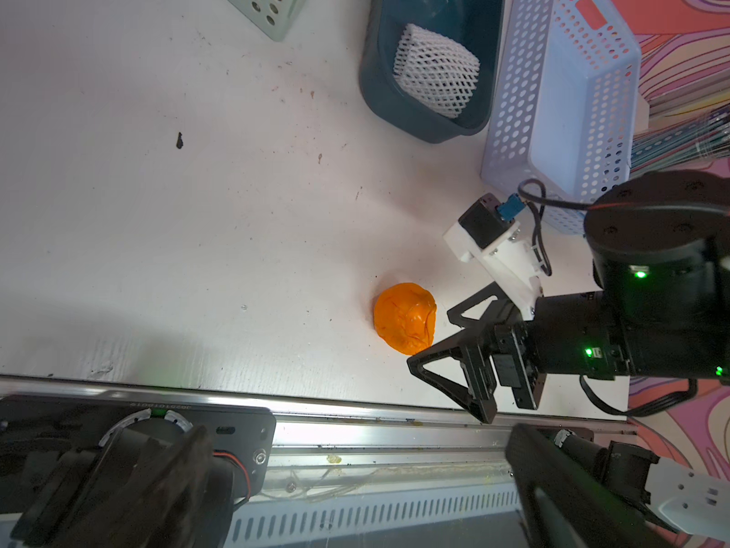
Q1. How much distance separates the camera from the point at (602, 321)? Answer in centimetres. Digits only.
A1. 21.5

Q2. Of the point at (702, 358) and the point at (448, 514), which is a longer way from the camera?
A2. point at (448, 514)

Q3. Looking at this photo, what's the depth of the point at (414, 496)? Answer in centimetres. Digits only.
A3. 37.9

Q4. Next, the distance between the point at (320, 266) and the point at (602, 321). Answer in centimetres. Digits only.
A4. 24.1

